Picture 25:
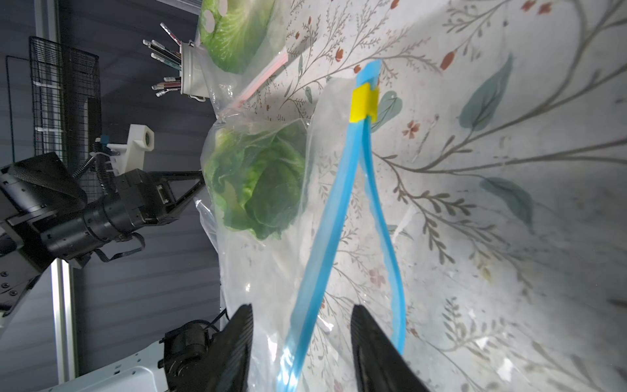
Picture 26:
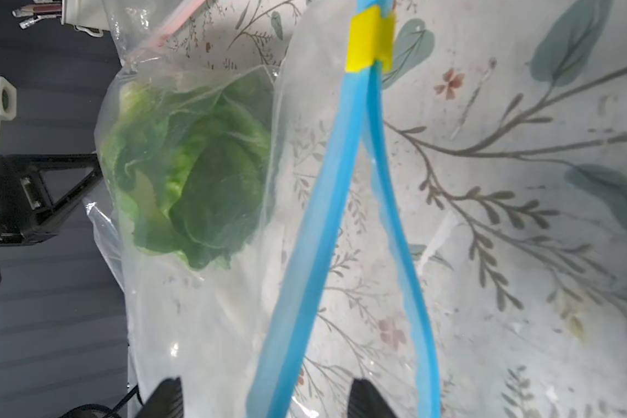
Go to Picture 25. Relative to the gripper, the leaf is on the right.
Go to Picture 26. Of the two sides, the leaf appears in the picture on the right.
